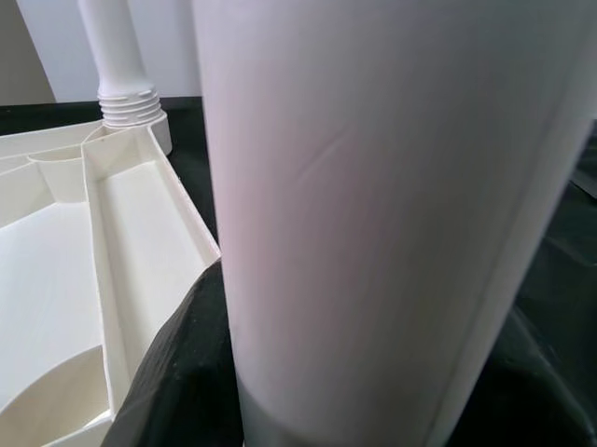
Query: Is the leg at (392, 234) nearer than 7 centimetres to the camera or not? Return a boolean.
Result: True
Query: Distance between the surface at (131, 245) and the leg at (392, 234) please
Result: Around 21.1 centimetres, point to point.
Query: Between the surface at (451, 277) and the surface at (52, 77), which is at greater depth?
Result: The surface at (52, 77), by depth.
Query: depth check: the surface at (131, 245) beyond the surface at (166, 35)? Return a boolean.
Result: False
